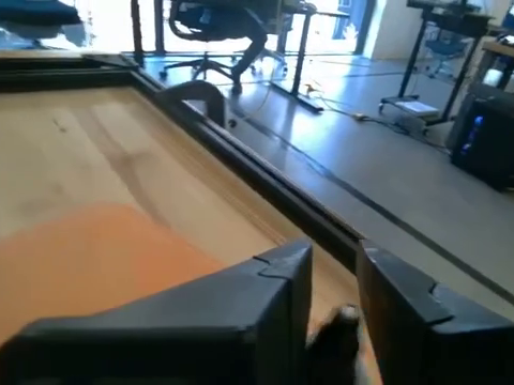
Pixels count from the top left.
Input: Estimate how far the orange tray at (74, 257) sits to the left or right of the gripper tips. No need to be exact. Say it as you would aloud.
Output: one hundred forty-five millimetres to the left
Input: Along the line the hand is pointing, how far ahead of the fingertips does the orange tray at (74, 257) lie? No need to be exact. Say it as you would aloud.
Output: seventy-eight millimetres
